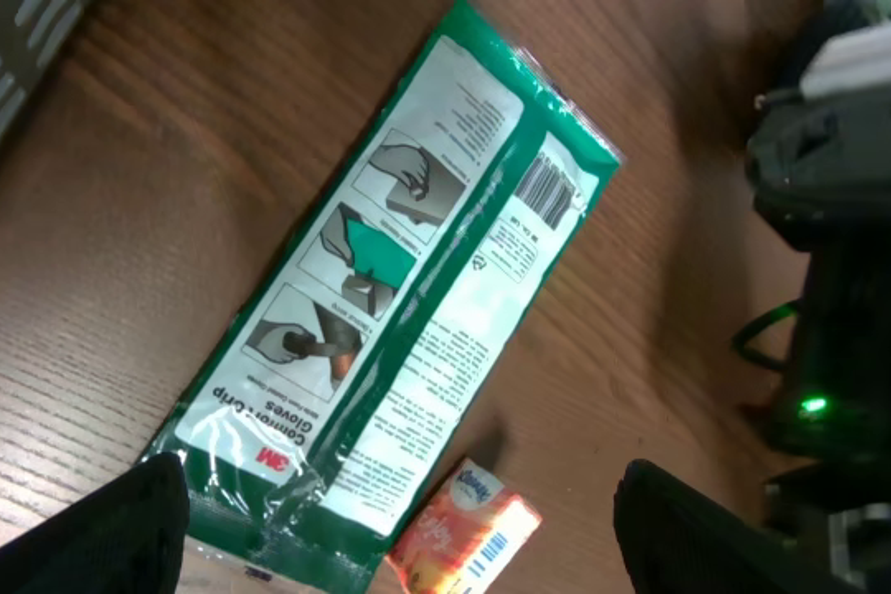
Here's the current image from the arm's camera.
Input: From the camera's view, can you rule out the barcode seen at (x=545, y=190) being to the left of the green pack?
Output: yes
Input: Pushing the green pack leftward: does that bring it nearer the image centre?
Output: no
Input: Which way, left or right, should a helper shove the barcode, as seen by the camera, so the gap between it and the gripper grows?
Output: right
